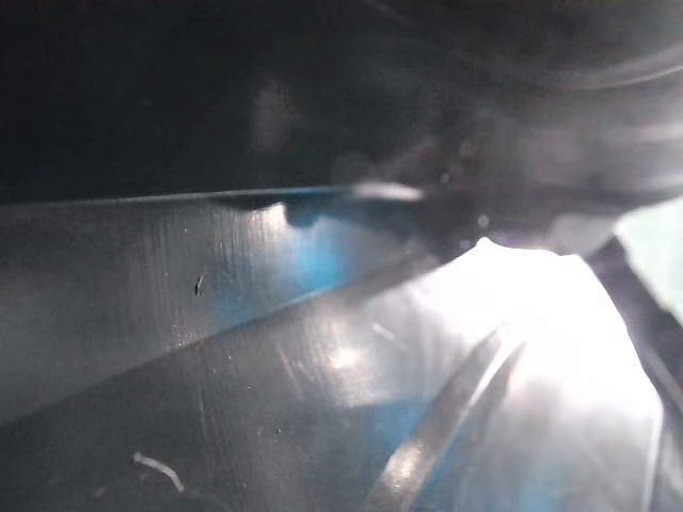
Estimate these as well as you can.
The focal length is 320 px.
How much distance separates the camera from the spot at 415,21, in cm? 20.7 cm
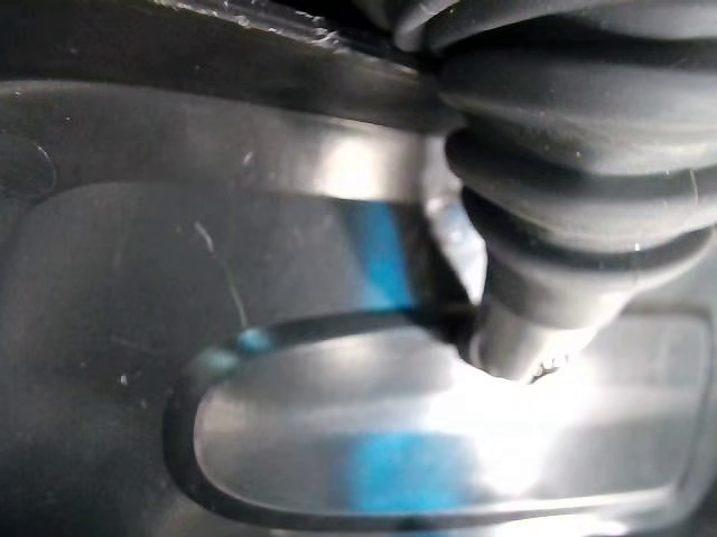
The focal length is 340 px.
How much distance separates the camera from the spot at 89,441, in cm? 10.6 cm
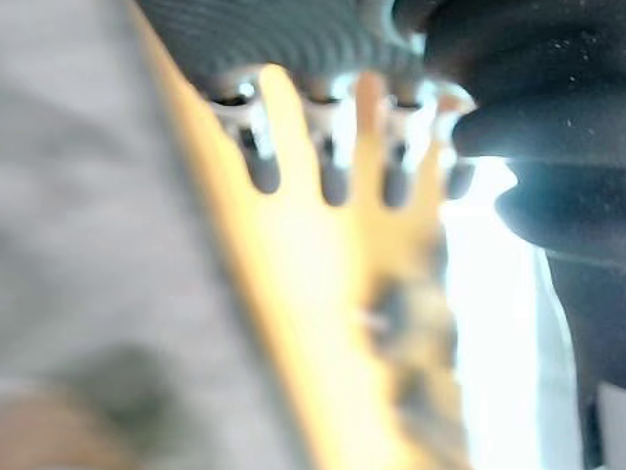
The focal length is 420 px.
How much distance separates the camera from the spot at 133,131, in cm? 60.0 cm
